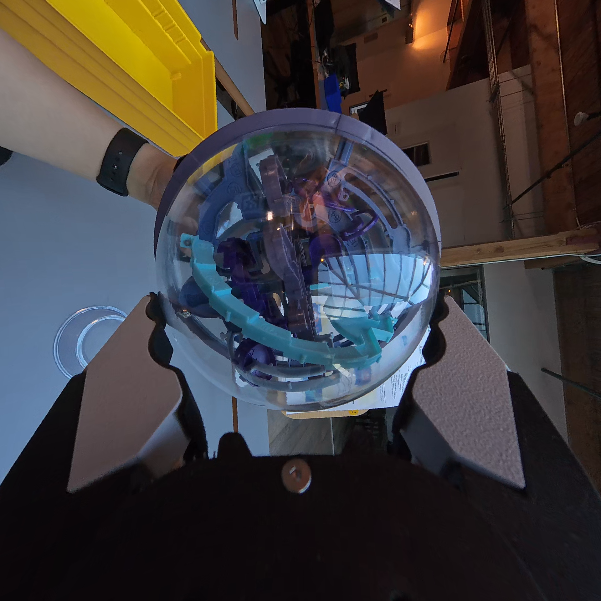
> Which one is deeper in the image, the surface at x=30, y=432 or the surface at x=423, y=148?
Checking the surface at x=423, y=148 against the surface at x=30, y=432, the farther from the camera turns out to be the surface at x=423, y=148.
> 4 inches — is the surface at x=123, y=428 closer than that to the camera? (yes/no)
yes
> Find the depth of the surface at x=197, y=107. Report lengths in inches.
The image puts the surface at x=197, y=107 at a depth of 20.1 inches.
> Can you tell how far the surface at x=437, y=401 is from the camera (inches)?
The image puts the surface at x=437, y=401 at a depth of 2.7 inches.
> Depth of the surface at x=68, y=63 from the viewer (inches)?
The distance between the camera and the surface at x=68, y=63 comes out to 12.6 inches.
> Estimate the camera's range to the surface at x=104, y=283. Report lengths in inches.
Seen from the camera, the surface at x=104, y=283 lies at a depth of 14.9 inches.
